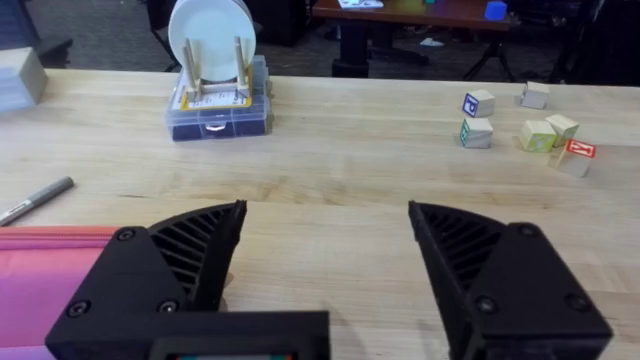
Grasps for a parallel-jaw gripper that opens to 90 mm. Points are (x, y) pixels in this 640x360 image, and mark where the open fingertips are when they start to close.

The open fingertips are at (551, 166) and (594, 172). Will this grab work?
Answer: Yes

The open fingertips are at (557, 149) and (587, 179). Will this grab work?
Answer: Yes

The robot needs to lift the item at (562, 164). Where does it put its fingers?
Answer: [[548, 155], [596, 171]]

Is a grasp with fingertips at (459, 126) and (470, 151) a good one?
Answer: Yes

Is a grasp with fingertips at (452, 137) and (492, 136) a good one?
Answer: Yes

